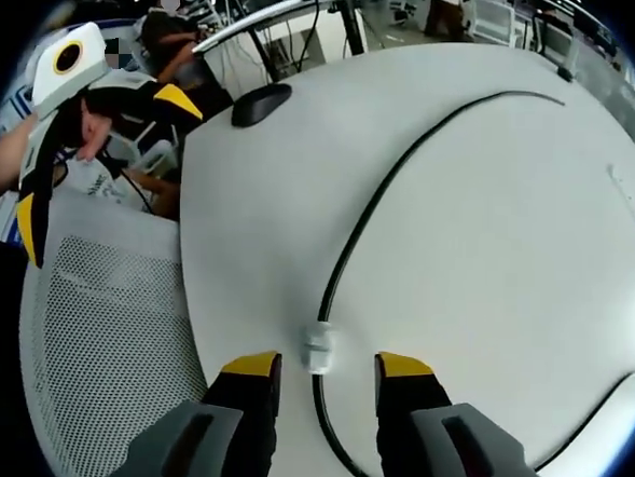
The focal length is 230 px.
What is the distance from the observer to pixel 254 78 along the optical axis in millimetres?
1256

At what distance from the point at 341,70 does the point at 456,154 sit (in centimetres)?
25.3

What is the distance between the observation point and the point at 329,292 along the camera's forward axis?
0.455 ft

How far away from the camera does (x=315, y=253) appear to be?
164 millimetres

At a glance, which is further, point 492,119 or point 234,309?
point 492,119

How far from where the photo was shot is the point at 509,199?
140 millimetres

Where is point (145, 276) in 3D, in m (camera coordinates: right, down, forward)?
(-0.174, 0.037, 0.180)

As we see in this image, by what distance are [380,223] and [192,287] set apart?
168 millimetres

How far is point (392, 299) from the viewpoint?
0.136 metres

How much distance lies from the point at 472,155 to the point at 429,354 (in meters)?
0.177

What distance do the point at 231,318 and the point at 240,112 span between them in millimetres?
255

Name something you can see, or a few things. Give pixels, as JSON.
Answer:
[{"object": "cable gland", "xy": [318, 349]}]

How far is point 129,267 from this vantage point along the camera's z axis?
0.169 meters

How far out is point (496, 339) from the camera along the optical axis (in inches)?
4.03

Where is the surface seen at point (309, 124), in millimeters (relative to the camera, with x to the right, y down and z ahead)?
(-9, -131, 241)

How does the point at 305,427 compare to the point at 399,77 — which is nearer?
the point at 305,427

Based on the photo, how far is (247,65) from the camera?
1.165m

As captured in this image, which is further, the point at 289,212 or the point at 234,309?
the point at 289,212
